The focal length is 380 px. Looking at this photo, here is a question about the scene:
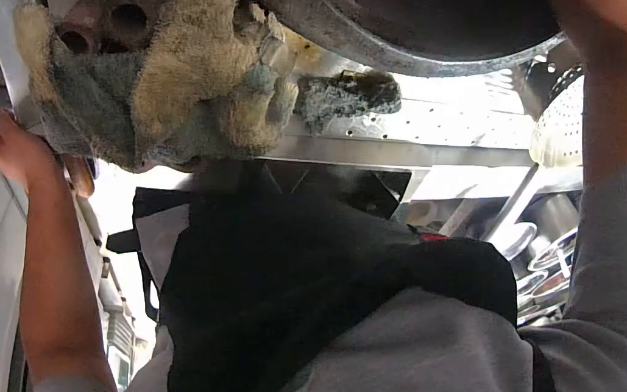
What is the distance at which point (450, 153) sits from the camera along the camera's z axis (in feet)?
1.741

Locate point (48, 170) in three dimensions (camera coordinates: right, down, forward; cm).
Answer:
(-29.6, -1.3, 34.6)

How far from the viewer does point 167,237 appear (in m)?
0.441

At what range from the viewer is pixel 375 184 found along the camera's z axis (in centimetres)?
47.7

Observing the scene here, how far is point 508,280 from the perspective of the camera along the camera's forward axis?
0.657 feet

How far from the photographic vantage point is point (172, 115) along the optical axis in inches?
8.51

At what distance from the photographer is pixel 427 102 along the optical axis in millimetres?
465

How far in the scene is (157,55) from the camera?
0.617 feet

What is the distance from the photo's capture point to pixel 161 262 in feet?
1.459

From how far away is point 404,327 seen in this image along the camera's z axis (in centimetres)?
20.7
